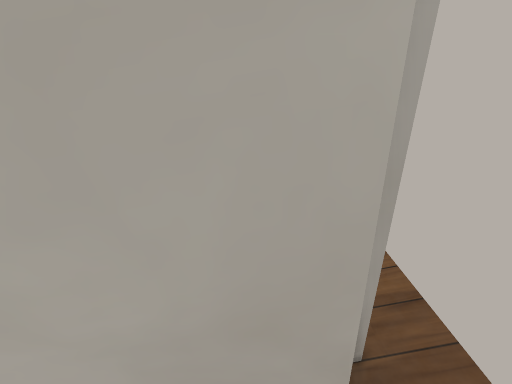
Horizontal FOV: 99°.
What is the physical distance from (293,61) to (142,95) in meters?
0.10

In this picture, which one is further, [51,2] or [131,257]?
[131,257]

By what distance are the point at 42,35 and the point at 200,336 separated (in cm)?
34.6

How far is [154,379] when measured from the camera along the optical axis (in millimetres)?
362

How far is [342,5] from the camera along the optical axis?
0.13 meters

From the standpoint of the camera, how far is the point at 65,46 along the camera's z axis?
0.13 meters

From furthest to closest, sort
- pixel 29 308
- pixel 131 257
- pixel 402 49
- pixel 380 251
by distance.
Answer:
pixel 380 251, pixel 29 308, pixel 131 257, pixel 402 49

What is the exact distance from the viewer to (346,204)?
0.21 m

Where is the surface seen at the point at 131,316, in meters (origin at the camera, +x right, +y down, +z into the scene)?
(-0.152, 0.152, 0.269)

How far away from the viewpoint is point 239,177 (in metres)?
0.18

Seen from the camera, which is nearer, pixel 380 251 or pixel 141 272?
pixel 141 272

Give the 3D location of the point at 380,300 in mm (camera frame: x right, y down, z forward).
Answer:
(408, 356, 724)

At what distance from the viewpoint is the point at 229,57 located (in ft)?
0.46

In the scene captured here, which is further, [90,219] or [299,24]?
[90,219]

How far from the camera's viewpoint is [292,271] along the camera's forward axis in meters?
0.26

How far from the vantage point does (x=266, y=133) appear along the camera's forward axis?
0.551ft

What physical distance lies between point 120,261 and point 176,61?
193mm

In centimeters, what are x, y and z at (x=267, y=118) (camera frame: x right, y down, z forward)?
(0.8, -5.4, 16.2)

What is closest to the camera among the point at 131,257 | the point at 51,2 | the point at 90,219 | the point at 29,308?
the point at 51,2

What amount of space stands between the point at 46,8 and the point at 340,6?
166 millimetres

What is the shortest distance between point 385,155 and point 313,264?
0.14 m

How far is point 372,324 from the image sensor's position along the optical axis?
669 mm

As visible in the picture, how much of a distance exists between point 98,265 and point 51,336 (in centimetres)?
15.3
